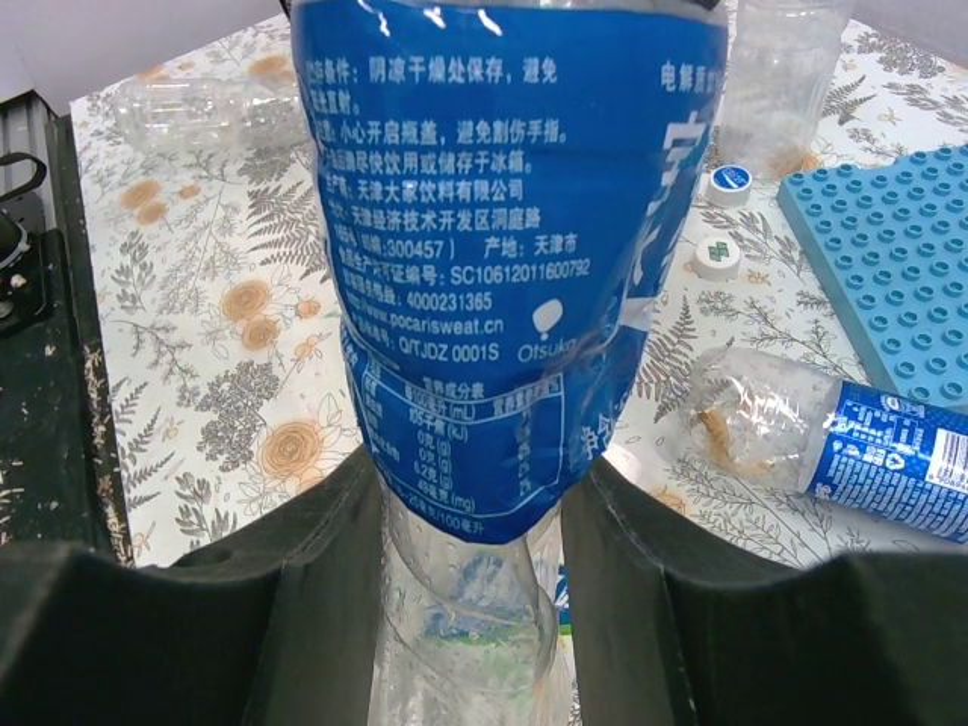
If the photo is cropped starting at the lower edge, would the white cap at pixel (717, 257) be removed before the labelled bottle at pixel (788, 427)?
A) no
B) yes
Answer:
A
With the camera turning leftward, would whatever is at the centre of the current view leave the shot earlier or later than the labelled bottle at pixel (788, 427)?
A) later
B) earlier
Answer:
A
